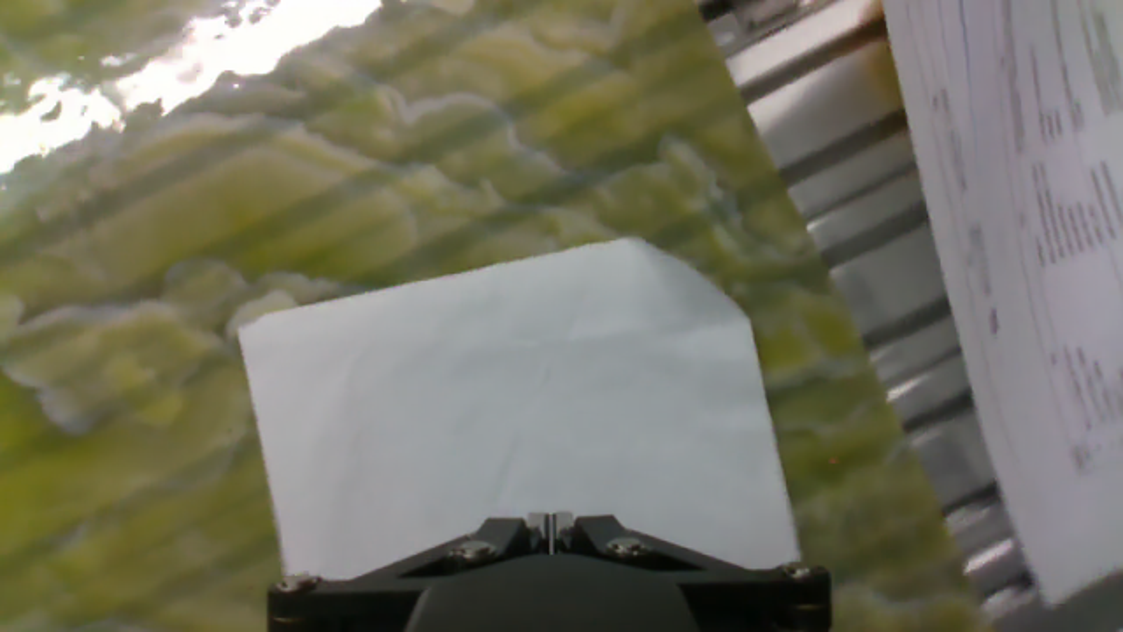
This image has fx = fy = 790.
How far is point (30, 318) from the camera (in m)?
0.335
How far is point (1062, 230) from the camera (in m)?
0.340
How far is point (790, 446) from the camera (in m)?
0.340
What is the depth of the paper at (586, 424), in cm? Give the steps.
Real span ≈ 21.1 cm
Opposite edges: (270, 486), (761, 390)
Span in the image = √((761 - 270)² + (486 - 390)²) = 500 px
Distance = focal length · real span / span in the image = 790 · 21.1 / 500 = 33.3 cm
